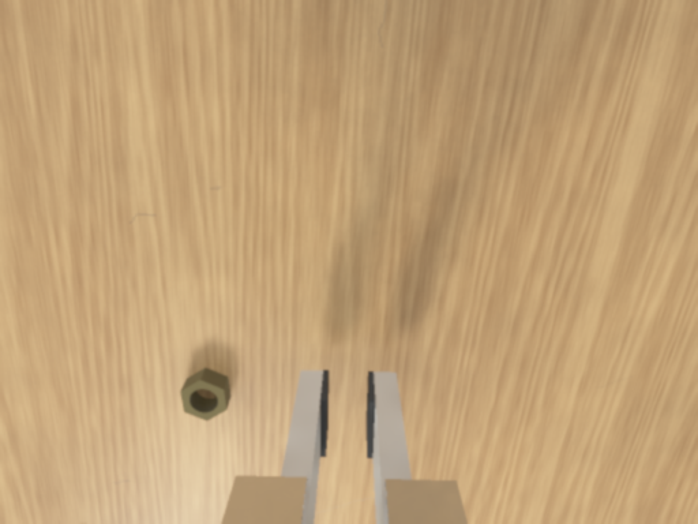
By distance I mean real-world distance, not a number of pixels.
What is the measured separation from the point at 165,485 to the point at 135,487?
1.3 centimetres

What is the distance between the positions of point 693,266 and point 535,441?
9.2 cm

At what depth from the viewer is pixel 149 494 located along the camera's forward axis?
20.3 centimetres

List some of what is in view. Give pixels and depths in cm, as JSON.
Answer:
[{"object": "nut", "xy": [203, 403], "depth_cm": 18.3}]

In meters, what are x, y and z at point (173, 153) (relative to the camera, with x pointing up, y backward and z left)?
(0.035, -0.152, 0.056)

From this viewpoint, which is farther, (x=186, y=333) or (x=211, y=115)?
(x=186, y=333)

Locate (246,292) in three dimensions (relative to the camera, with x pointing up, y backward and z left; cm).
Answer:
(-1.1, -17.1, 3.7)

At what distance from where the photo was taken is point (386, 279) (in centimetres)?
17.1

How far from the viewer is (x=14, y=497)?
0.658ft

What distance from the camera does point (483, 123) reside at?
152mm

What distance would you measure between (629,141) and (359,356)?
120mm

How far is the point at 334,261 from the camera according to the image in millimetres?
168

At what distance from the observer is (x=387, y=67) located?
0.477ft

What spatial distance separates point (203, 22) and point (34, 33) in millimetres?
49

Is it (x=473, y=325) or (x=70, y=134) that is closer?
(x=70, y=134)

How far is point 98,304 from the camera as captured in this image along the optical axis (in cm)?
17.0

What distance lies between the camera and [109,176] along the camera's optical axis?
0.506 ft
